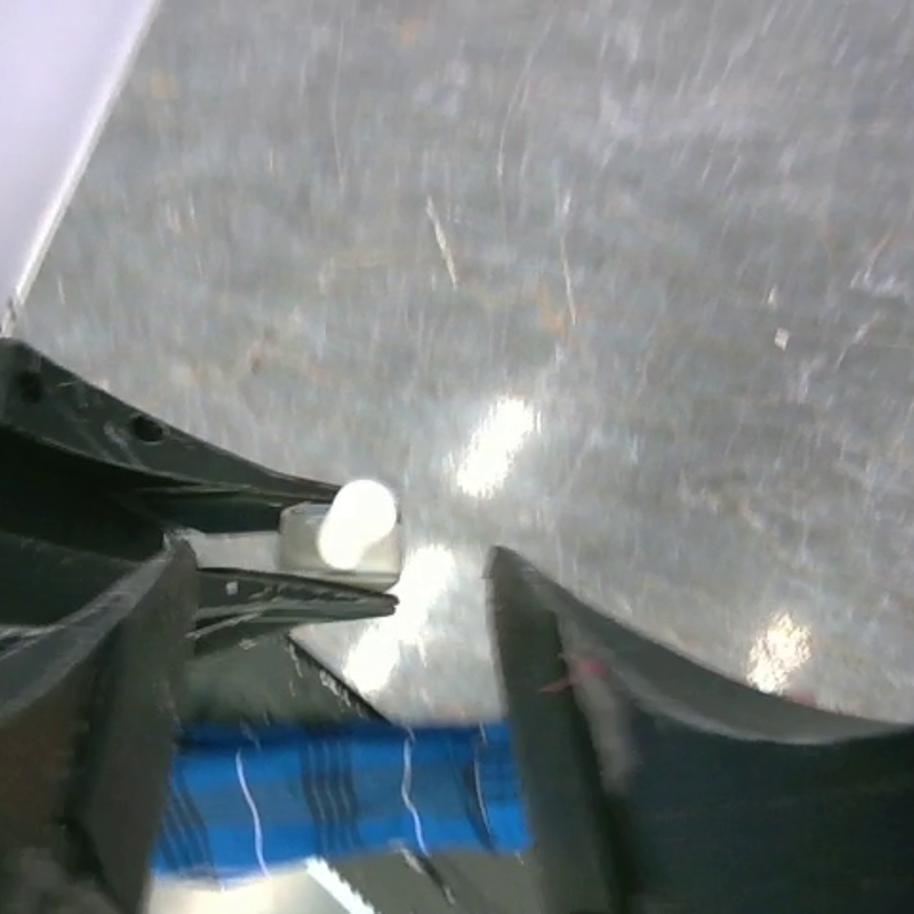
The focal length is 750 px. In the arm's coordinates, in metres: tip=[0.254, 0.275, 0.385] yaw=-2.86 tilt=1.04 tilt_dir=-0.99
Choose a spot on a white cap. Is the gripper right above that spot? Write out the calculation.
White cap: at (362, 515)
Spot straight below the gripper: (604, 542)
Error right in the picture ≈ -0.011 m
Error up in the picture ≈ 0.010 m
Picture right, in the arm's axes = (cos(yaw), sin(yaw)) = (cos(-2.86), sin(-2.86)) = (-0.961, -0.278)
Picture up, in the arm's axes = (-sin(yaw), cos(yaw)) = (0.278, -0.961)
Move = error right × picture right + error up × picture up = -0.011 × (-0.961, -0.278) + 0.010 × (0.278, -0.961) = (0.013, -0.007) m
Goal = tip + move = (0.254, 0.275) + (0.013, -0.007) = (0.267, 0.268) m
Length of the move = √(0.013² + (-0.007)²) = 0.015 m
Lined up (within 0.02 m)? 0.015 < 0.02, so yes
